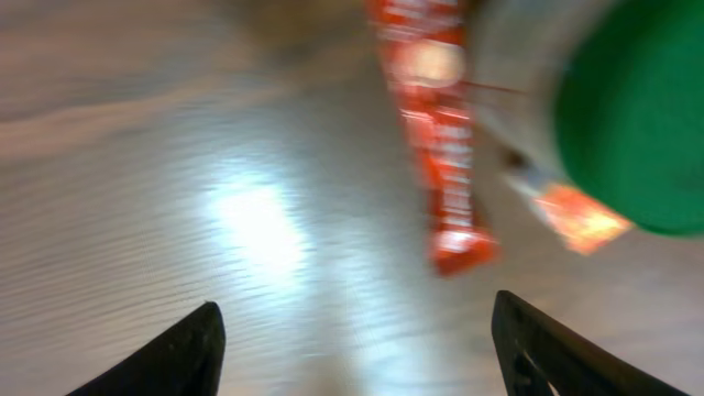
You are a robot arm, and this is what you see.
The red foil packet located at (409, 32) is at a depth of 13.8 cm.
For alignment with the red foil packet located at (409, 32), the direction of travel is right.
In the tool frame, the up-or-down offset from the tool line to the red foil packet located at (409, 32) is 7.2 cm up.
